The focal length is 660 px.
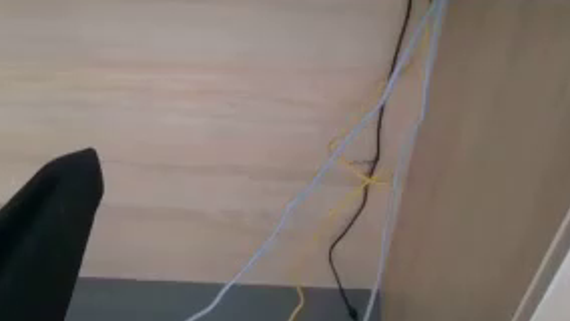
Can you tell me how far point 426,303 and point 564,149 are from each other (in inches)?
18.23

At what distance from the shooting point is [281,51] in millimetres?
980

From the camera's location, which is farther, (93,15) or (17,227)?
(93,15)

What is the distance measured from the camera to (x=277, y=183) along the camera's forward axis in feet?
3.802

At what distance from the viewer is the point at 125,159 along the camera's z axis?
114.3 centimetres

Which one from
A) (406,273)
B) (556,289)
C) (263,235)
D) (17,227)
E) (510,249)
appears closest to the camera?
(17,227)

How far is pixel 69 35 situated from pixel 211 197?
370mm

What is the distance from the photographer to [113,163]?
3.781 ft

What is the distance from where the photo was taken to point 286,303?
131.5 cm

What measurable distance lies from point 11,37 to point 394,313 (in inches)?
29.50

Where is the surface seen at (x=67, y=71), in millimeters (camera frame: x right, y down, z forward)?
(-327, -133, 1027)

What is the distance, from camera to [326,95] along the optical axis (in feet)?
3.370

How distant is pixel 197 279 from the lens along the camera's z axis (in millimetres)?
1358

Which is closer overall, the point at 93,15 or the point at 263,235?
the point at 93,15

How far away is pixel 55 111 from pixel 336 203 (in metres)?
0.492

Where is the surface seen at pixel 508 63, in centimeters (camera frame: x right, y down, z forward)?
(21.9, -9.5, 64.7)

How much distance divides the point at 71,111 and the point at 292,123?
351 mm

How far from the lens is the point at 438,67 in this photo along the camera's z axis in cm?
92.0

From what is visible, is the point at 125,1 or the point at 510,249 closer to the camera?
the point at 510,249

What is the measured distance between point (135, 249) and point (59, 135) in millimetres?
293

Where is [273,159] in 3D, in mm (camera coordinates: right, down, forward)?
(-17, -1, 1122)

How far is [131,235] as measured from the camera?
4.172ft

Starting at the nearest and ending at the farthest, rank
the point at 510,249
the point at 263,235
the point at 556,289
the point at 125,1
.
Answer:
the point at 556,289
the point at 510,249
the point at 125,1
the point at 263,235
